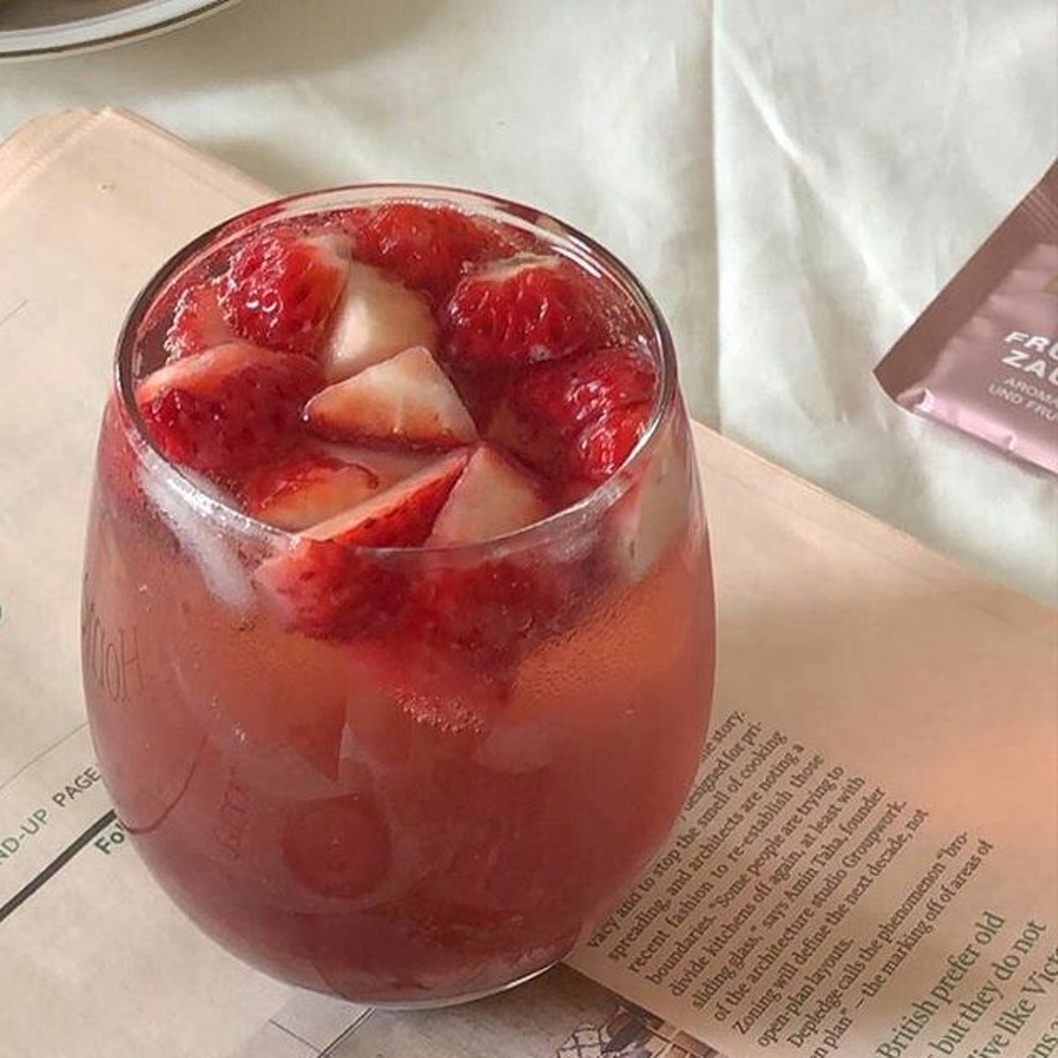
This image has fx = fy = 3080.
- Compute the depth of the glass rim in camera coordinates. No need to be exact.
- About 42 cm
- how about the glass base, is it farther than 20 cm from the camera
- Yep
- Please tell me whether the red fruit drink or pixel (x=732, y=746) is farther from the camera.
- Pixel (x=732, y=746)
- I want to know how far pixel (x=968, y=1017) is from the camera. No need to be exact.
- About 43 cm
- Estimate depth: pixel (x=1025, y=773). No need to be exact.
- About 47 cm
